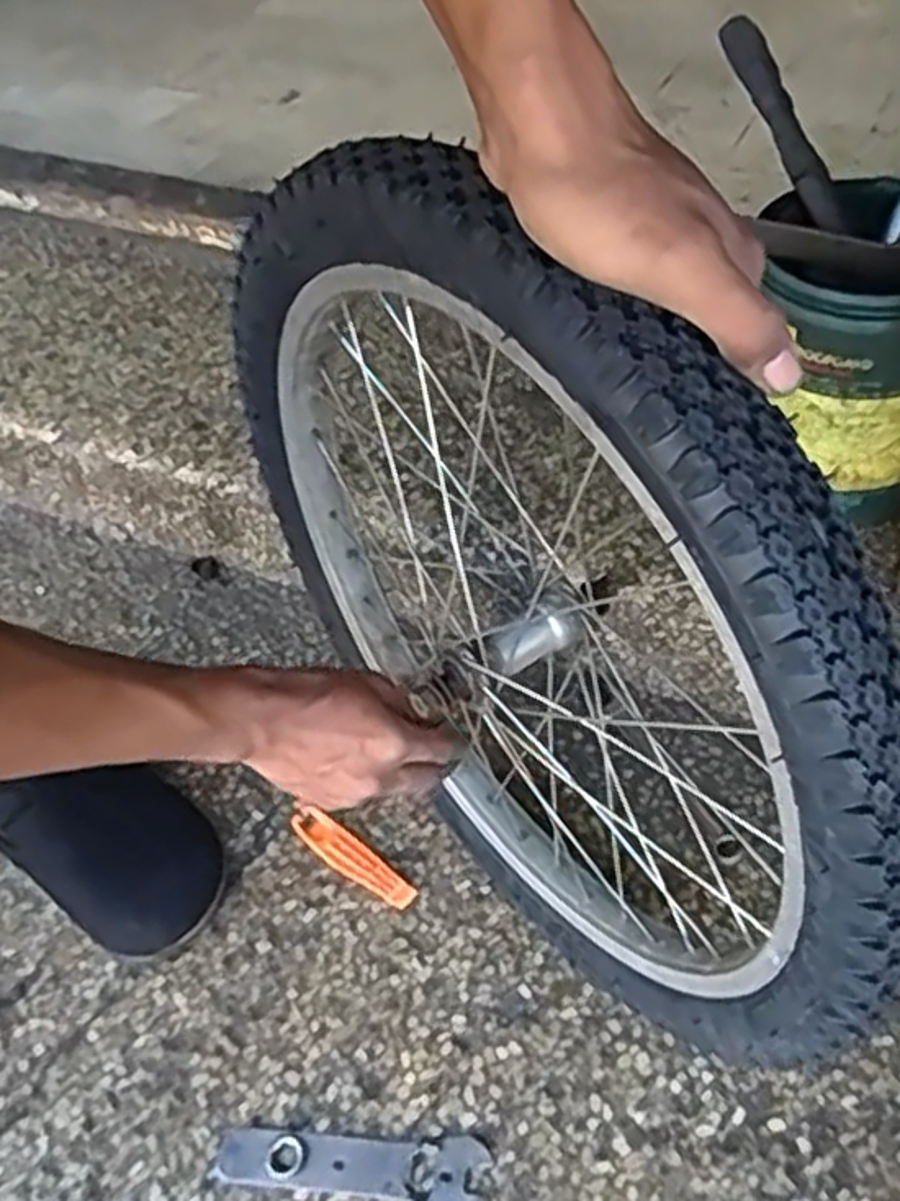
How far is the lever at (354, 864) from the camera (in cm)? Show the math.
Endpoints: (292, 813), (412, 905)
Actual size ≈ 11.0 cm
Size in pixels = √((412 − 292)² + (905 − 813)²) = 151 px
Focal length ≈ 1010 px
Distance = focal length × actual size ÷ size in pixels = 1010 × 11.0 ÷ 151 = 73.6 cm
